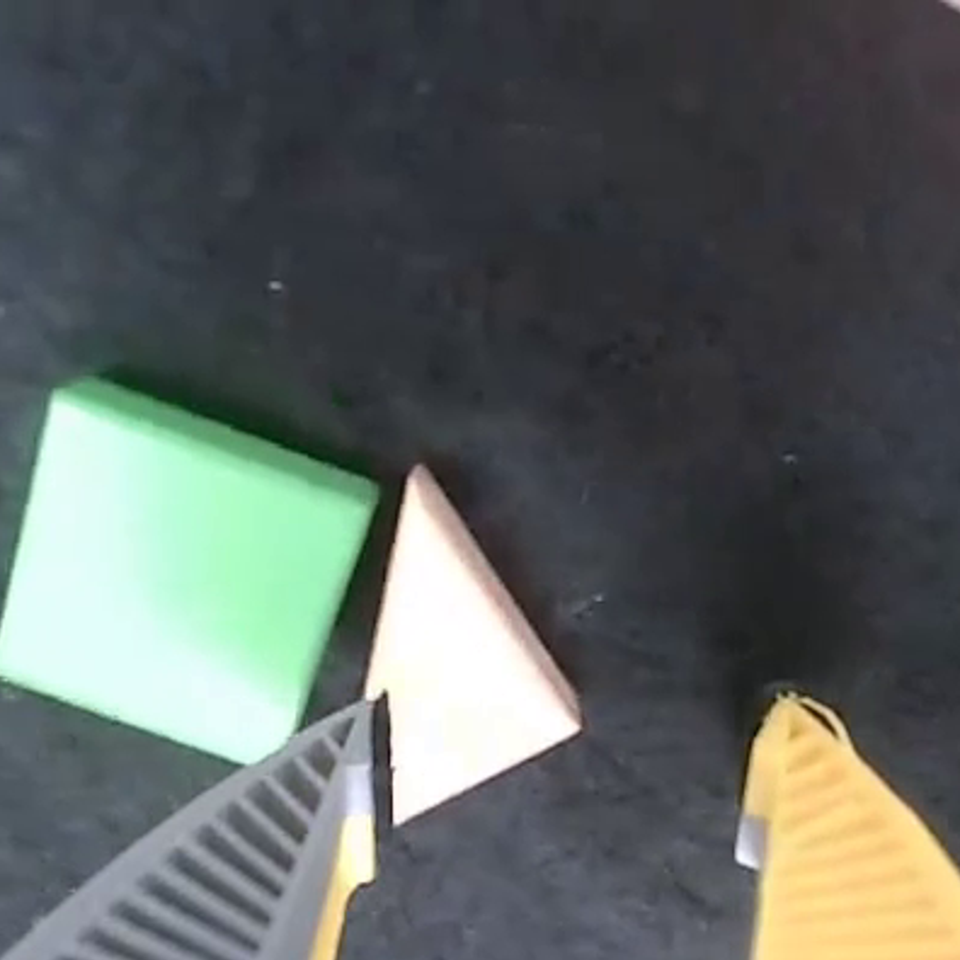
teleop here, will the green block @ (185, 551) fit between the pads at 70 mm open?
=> Yes.
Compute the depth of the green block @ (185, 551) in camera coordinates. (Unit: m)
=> 0.118 m.
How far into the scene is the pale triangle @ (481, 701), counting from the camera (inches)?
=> 4.9 in.
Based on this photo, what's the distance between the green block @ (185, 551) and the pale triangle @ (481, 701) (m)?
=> 0.037 m.
